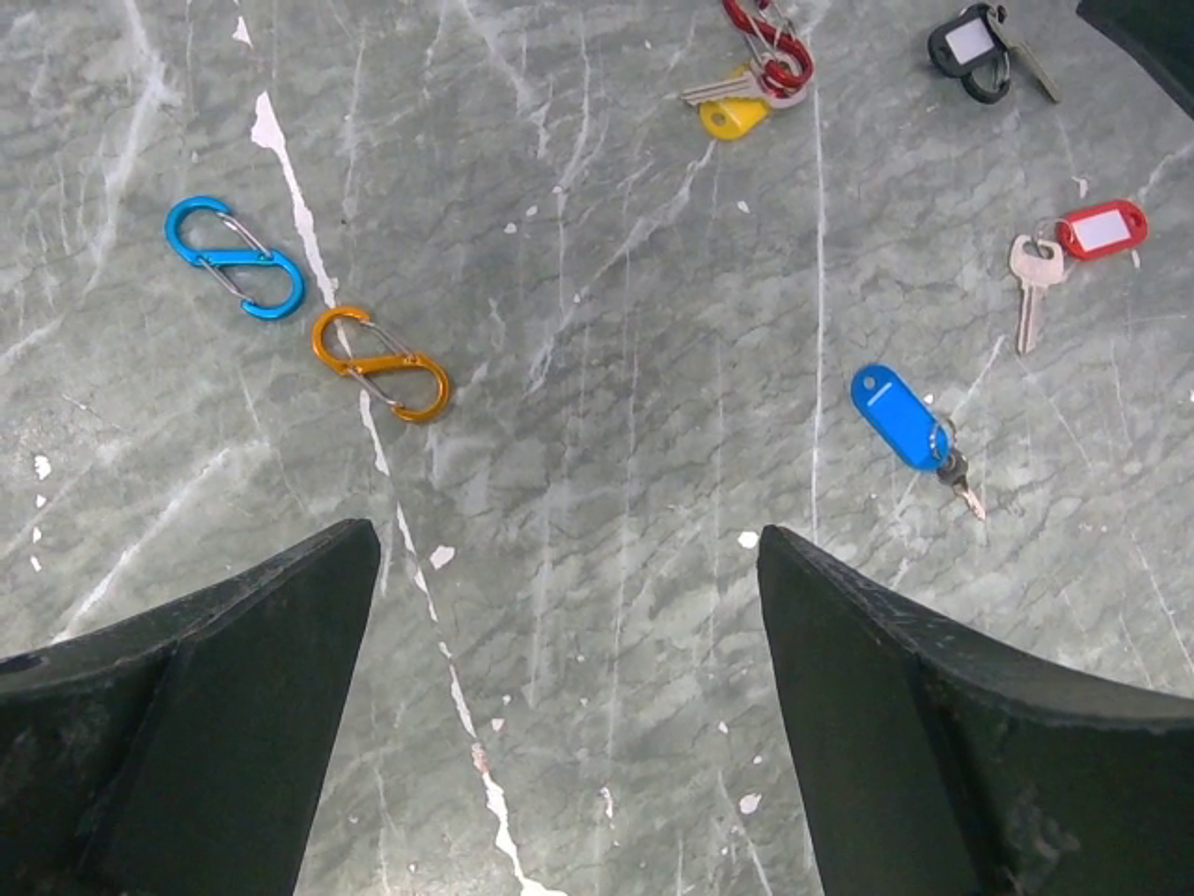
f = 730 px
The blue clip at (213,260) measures 2 centimeters across.
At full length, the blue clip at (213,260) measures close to 5 centimeters.
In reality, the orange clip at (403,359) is 2 centimeters wide.
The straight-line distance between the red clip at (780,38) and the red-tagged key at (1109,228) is 17 centimeters.
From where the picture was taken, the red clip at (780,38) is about 29 centimeters away.
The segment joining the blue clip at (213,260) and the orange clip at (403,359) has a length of 7 centimeters.
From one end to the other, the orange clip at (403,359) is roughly 5 centimeters.
